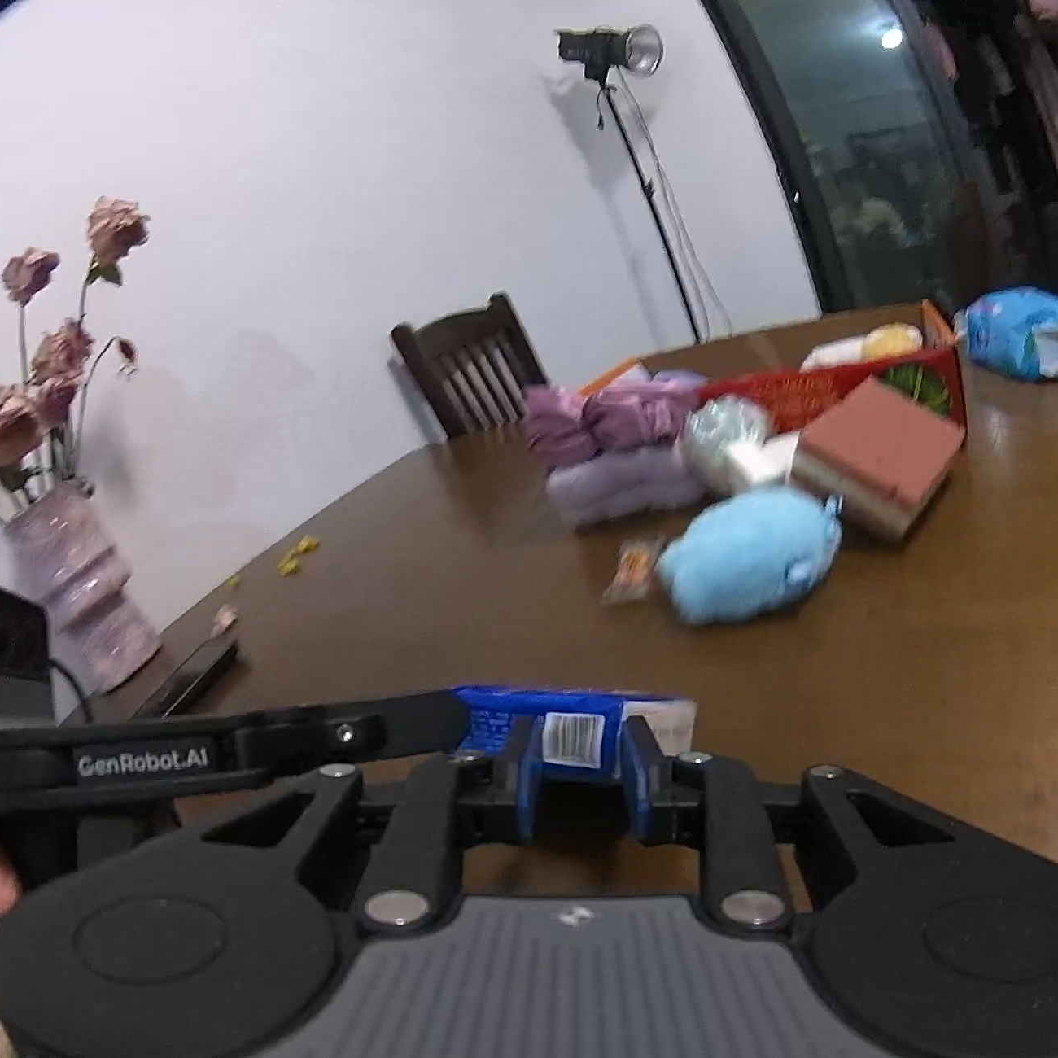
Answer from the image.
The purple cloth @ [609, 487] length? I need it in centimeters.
10.1
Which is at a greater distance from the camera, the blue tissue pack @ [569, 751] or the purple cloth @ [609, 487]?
purple cloth
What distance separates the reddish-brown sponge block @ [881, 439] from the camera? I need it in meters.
0.283
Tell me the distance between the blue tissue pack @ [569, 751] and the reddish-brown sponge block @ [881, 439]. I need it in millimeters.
242
